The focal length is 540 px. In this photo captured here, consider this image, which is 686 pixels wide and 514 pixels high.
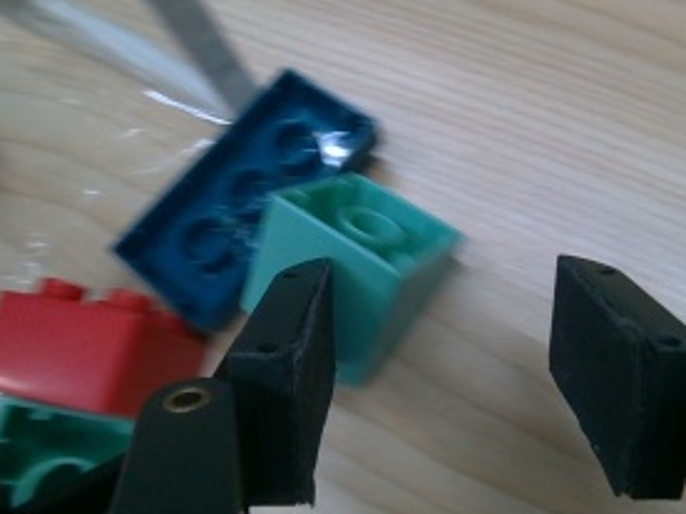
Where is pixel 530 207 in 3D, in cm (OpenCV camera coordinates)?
(4.6, -1.2, 12.7)

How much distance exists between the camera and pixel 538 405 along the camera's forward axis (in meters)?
0.11

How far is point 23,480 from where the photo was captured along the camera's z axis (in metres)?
0.11

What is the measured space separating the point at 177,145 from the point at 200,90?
17 mm

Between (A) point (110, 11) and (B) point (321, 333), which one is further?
(A) point (110, 11)

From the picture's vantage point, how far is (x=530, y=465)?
10.7 cm

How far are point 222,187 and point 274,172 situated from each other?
1.3 centimetres

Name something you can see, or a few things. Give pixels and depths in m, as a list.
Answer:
- wooden table (679,112): 0.127 m
- studded green plastic brick (371,261): 0.089 m

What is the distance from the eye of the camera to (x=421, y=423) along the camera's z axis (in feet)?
0.38

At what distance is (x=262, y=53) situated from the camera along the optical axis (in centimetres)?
16.3

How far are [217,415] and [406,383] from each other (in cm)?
6.4

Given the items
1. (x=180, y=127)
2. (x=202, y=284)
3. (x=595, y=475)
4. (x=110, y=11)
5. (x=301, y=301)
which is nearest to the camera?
(x=301, y=301)

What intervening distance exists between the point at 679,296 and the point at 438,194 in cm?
6.0

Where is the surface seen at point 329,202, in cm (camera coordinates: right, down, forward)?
(-0.2, -1.0, 10.2)

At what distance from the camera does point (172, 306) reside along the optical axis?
0.12 m

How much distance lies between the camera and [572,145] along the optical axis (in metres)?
0.13

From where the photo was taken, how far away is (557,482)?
10.5cm

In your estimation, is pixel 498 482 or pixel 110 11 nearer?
pixel 498 482
